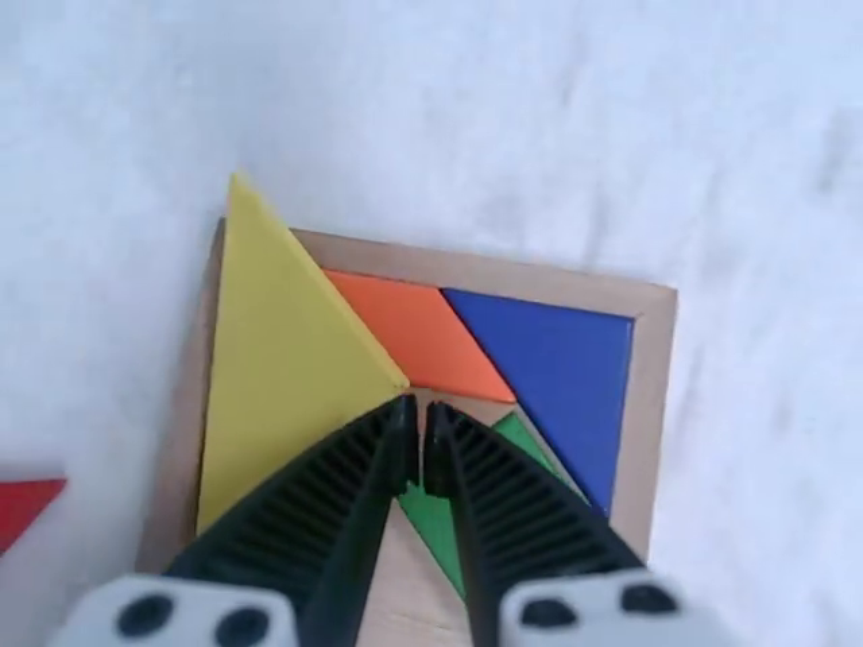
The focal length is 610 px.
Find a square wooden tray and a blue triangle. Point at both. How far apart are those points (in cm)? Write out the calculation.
Square wooden tray: pixel (649, 419), depth ≈ 15.2 cm
Blue triangle: pixel (552, 364), depth ≈ 15.5 cm
Offset across the image ≈ 2.7 cm
Depth offset = 15.5 - 15.2 = 0.3 cm
Distance = √(offset across the image² + depth offset²) = √(2.7² + 0.3²) = 2.7 cm
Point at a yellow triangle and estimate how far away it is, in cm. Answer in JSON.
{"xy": [277, 364], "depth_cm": 15.5}
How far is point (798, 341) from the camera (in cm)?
15.8
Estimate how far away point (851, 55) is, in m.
0.167
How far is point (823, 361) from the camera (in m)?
0.157
